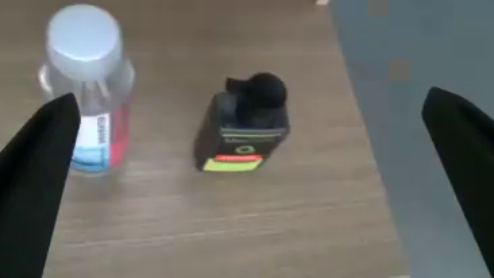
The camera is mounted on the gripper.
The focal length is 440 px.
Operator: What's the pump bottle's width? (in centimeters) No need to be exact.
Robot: ~8 centimetres.
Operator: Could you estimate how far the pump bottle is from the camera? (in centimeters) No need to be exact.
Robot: ~37 centimetres.
